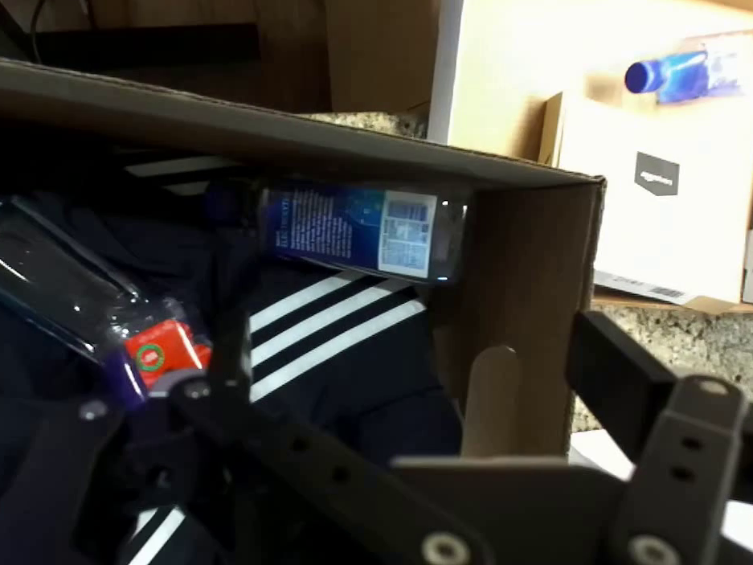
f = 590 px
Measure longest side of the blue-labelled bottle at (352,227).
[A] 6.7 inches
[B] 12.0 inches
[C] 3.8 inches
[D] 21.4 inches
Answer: [A] 6.7 inches
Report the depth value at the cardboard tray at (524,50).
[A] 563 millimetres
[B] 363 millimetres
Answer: [A] 563 millimetres
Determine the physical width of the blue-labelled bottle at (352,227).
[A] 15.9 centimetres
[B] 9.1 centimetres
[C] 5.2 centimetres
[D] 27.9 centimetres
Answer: [C] 5.2 centimetres
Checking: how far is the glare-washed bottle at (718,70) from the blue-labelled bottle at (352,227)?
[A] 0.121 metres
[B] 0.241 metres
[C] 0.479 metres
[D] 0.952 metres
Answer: [C] 0.479 metres
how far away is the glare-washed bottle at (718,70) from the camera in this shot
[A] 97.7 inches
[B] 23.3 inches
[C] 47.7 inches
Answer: [B] 23.3 inches
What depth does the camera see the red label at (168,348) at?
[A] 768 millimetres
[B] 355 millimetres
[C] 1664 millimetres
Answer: [B] 355 millimetres
